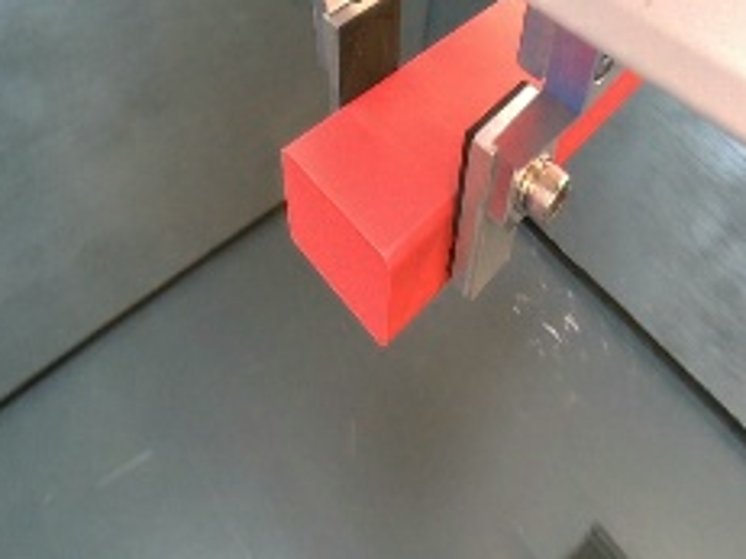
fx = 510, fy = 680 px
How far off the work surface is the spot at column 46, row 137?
7.2 centimeters
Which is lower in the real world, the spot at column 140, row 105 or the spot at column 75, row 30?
The spot at column 140, row 105
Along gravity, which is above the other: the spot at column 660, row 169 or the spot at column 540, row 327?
The spot at column 660, row 169
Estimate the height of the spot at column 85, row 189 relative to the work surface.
5.2 centimeters
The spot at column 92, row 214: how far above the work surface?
4.3 centimeters
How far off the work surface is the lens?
26.7 centimeters
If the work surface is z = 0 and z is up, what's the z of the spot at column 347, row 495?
0.0 centimeters
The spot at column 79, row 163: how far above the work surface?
6.0 centimeters
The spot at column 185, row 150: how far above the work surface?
4.6 centimeters
